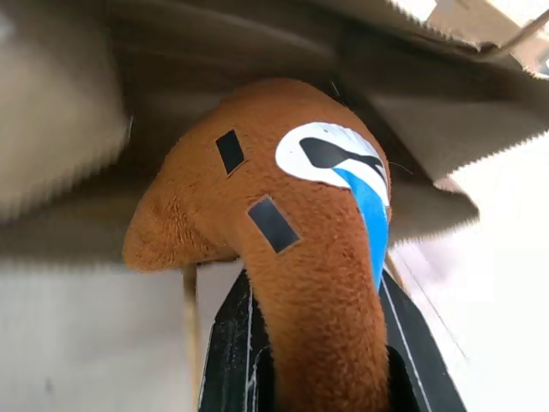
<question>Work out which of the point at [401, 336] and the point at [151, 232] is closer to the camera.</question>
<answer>The point at [401, 336].</answer>
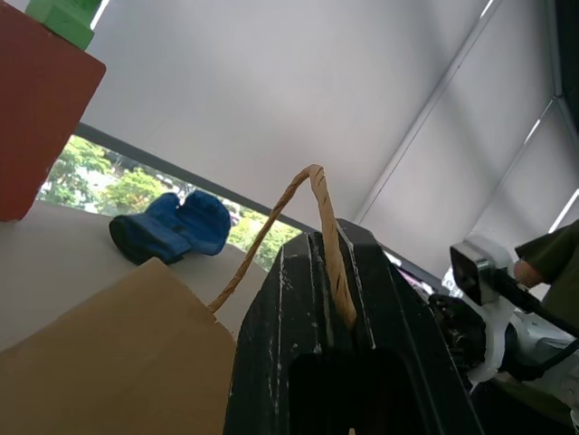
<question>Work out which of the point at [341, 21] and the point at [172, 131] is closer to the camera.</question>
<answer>The point at [172, 131].</answer>
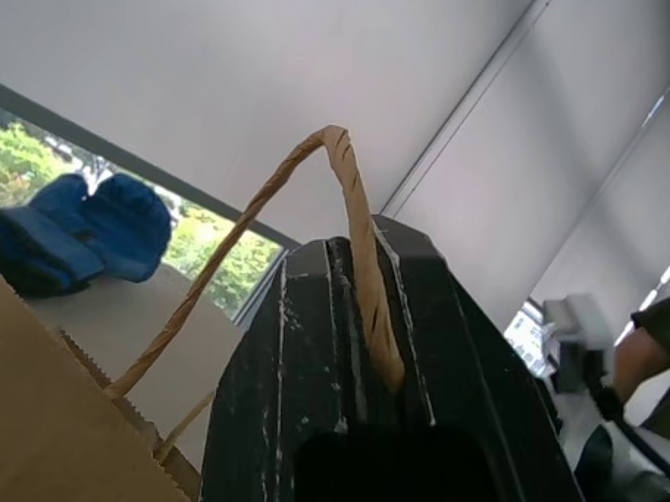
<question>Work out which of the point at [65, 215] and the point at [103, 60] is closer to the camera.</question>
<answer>The point at [65, 215].</answer>
